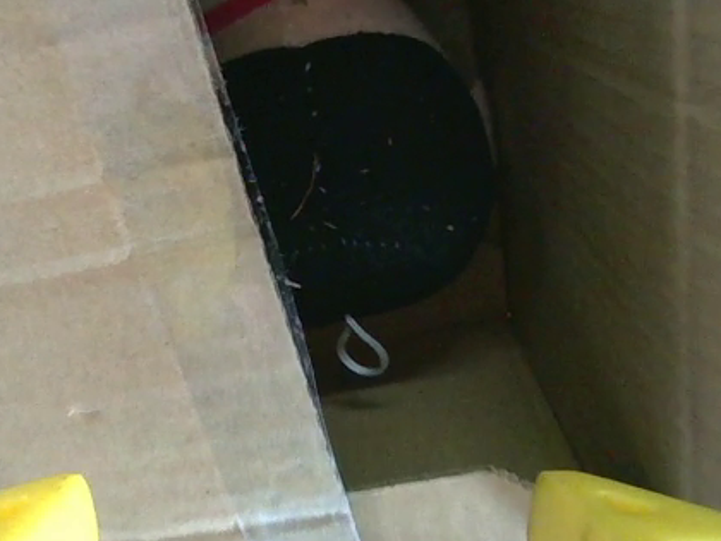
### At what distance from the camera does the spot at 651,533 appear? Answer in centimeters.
~7.4 cm.

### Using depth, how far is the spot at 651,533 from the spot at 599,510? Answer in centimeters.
~0.6 cm.

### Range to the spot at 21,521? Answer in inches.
~2.9 in.

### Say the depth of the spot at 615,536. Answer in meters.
~0.074 m.

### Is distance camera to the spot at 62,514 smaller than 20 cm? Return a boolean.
True

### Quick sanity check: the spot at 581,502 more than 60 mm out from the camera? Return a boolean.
True

